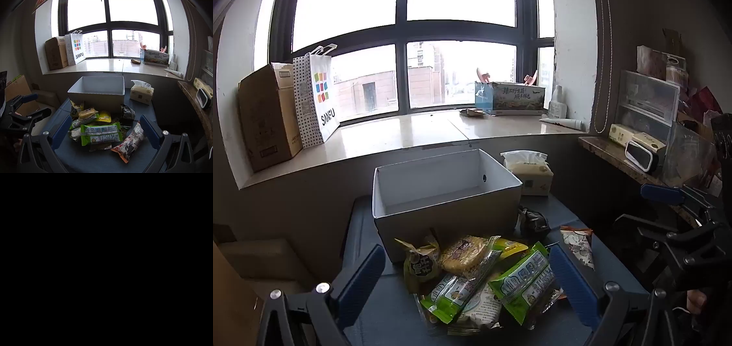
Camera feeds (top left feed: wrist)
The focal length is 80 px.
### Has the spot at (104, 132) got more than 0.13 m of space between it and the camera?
yep

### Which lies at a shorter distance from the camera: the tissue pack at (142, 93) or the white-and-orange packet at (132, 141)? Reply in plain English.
That would be the white-and-orange packet.

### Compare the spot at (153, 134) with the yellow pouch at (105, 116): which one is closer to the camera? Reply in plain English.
It's the spot at (153, 134).

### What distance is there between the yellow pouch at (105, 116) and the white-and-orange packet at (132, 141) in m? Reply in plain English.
0.150 m or so.

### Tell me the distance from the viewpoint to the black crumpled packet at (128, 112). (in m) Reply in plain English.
0.341 m or so.

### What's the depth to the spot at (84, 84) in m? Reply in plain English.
0.597 m.

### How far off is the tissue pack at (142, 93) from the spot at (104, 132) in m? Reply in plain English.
Approximately 0.305 m.

